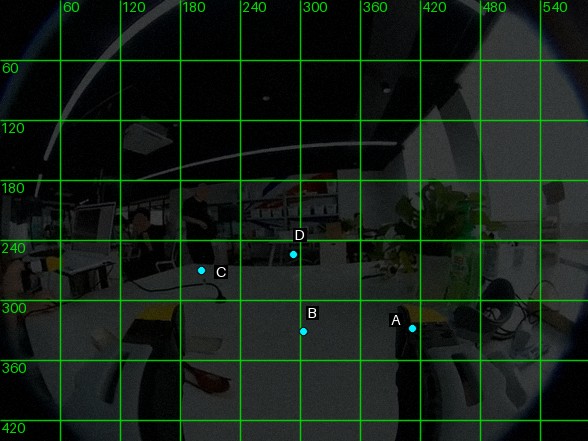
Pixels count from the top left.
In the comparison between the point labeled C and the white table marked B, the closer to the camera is the white table marked B.
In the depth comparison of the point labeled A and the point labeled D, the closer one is the point labeled A.
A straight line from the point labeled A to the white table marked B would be 14.4 inches long.
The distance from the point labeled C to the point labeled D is 141.7 inches.
